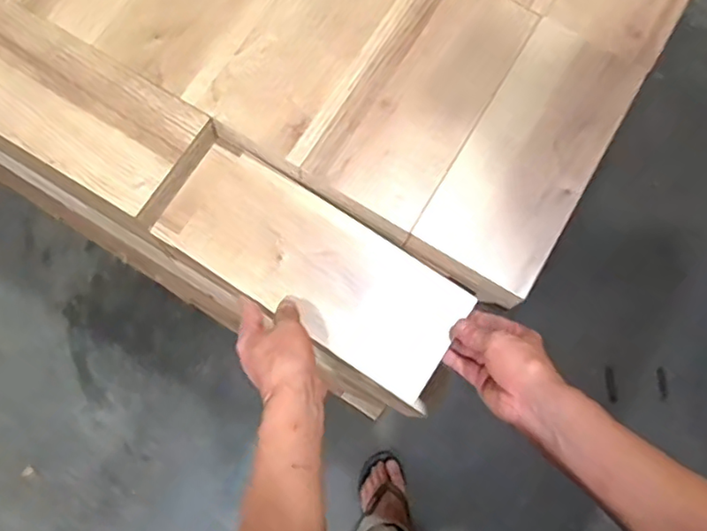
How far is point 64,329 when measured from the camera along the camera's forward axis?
1350mm

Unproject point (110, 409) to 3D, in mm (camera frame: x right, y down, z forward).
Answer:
(-552, 327, 1351)

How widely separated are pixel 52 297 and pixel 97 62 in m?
0.867

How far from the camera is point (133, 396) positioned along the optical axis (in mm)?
1360

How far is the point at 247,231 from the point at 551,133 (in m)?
0.345

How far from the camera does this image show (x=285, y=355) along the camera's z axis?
51.1 cm

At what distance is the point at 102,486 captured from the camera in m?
1.324

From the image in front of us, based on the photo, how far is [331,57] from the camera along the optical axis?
2.094 ft

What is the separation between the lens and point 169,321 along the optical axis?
145.3 centimetres

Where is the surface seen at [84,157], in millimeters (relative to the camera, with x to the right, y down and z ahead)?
(-274, -109, 605)

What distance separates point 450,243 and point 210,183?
0.879ft

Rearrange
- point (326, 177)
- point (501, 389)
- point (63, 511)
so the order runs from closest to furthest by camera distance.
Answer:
point (501, 389)
point (326, 177)
point (63, 511)

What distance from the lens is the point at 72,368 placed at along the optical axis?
1.349m

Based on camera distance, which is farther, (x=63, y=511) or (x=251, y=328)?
(x=63, y=511)

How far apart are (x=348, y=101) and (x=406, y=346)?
0.264m

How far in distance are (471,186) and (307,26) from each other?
0.251 m

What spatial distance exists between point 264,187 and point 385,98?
161 millimetres

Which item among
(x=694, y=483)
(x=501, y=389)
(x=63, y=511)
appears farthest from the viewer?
(x=63, y=511)

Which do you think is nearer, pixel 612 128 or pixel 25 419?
pixel 612 128

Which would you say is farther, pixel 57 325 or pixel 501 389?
pixel 57 325

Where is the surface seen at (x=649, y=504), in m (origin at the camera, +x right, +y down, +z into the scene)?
(0.214, 0.172, 0.429)

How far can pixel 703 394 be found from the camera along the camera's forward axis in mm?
1515

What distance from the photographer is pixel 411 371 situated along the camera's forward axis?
608mm
